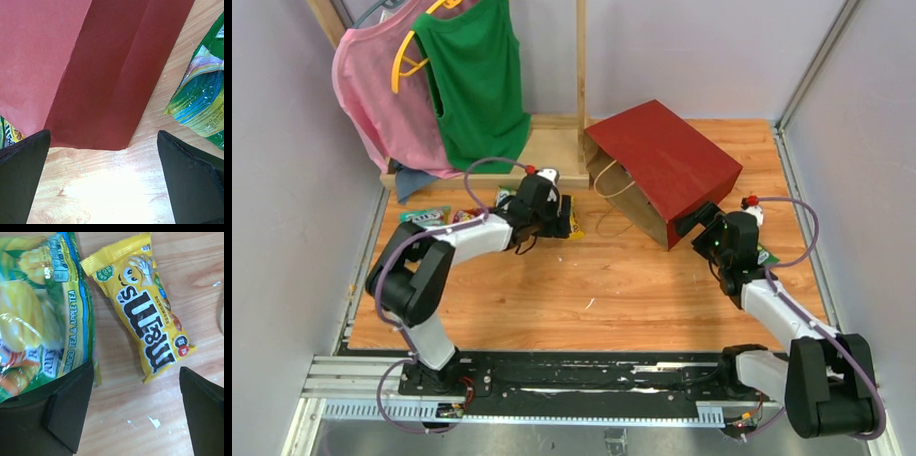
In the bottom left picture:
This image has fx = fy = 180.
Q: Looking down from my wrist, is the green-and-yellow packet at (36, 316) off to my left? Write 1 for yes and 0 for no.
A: 1
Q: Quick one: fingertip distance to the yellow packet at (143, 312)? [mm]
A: 47
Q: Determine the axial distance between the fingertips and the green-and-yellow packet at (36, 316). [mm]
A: 17
